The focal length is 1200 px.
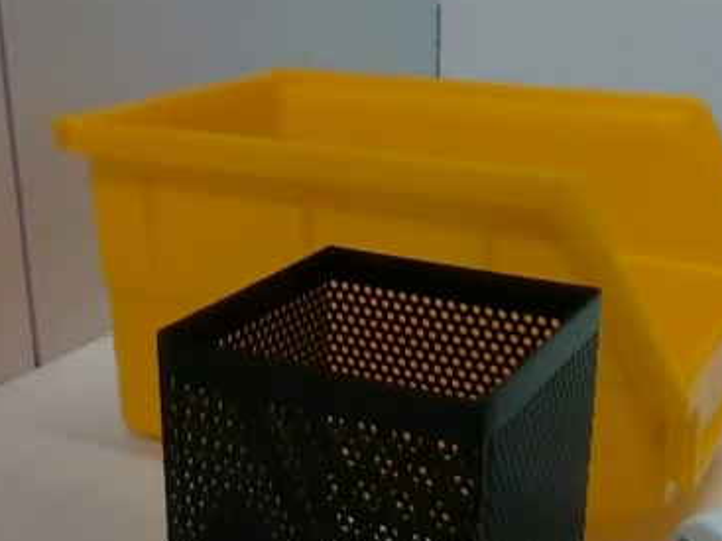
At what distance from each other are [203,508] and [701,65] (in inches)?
24.56

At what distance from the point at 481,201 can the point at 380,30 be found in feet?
1.453

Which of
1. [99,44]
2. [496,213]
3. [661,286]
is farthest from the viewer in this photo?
[99,44]

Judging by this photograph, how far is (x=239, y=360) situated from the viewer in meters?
0.234

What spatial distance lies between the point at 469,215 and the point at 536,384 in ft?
0.383

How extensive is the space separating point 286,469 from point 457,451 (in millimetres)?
38

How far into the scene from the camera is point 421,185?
34.6 centimetres

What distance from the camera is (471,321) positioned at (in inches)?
11.27

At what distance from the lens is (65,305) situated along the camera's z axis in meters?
0.529

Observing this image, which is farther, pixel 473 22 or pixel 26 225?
pixel 473 22

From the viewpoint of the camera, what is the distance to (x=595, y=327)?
0.876ft

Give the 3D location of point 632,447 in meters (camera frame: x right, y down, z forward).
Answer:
(0.079, 0.052, 0.348)

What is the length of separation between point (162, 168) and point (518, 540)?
20.3cm

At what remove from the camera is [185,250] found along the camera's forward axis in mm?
403

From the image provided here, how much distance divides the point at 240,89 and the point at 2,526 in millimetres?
203

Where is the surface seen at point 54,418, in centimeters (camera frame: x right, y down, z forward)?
(-12.2, 5.9, 47.7)

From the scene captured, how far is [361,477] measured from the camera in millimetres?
227

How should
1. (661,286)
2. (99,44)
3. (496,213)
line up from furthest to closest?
(99,44) → (661,286) → (496,213)

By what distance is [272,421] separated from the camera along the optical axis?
9.19 inches

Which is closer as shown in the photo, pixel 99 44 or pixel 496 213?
pixel 496 213

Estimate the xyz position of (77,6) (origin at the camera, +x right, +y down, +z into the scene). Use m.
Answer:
(-0.118, -0.110, 0.510)

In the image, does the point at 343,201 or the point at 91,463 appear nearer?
the point at 343,201

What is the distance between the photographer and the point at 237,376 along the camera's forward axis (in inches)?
9.26
